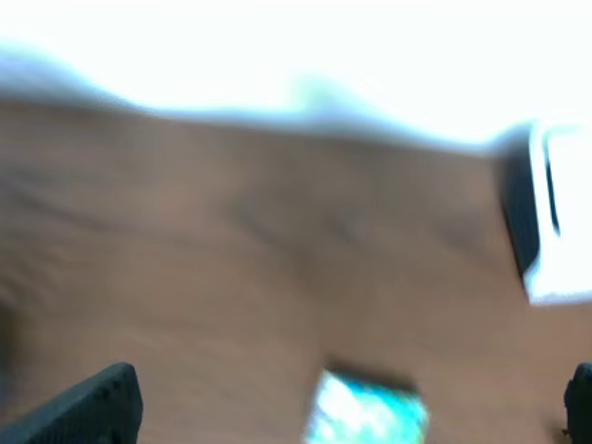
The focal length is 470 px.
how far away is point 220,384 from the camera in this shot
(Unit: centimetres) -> 35.9 centimetres
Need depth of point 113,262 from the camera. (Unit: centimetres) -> 39.8 centimetres
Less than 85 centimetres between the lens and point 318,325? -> Yes
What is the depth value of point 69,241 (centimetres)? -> 40.6 centimetres
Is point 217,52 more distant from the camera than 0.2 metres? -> Yes
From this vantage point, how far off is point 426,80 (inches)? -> 14.9 inches
